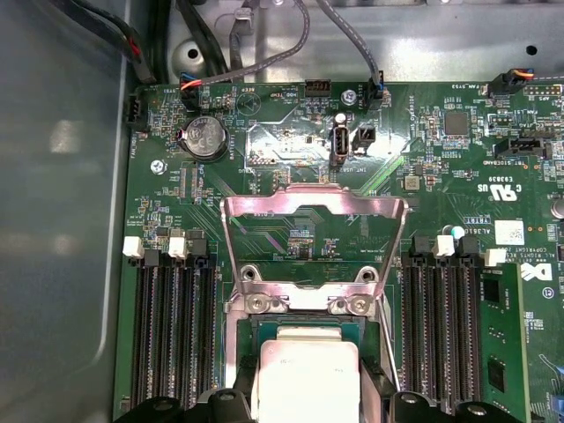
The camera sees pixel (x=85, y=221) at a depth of 14.5 cm.
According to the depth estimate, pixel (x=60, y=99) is 12.9 cm from the camera.
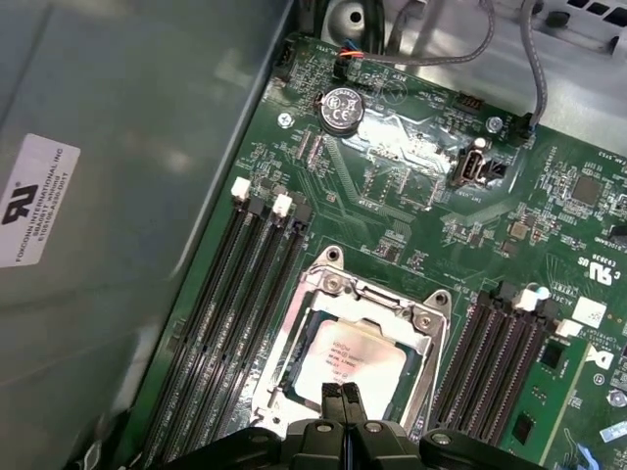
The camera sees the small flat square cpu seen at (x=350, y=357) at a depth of 17.8 cm.
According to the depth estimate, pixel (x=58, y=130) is 8.3 cm from the camera.
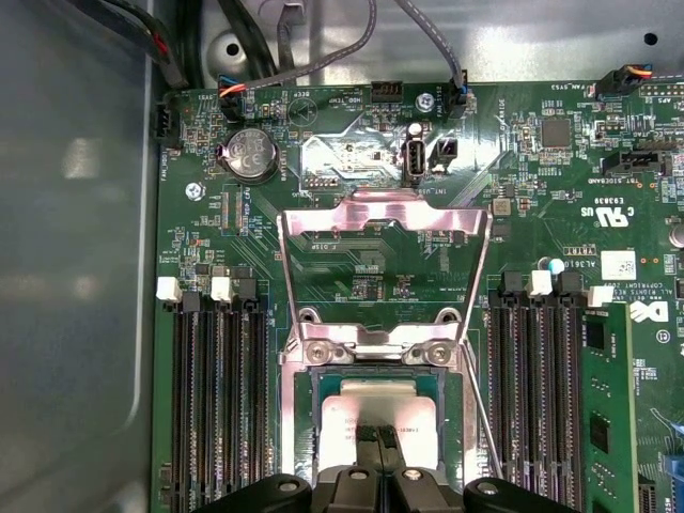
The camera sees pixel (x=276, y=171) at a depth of 17.3 cm.
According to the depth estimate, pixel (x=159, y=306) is 16.9 cm from the camera.
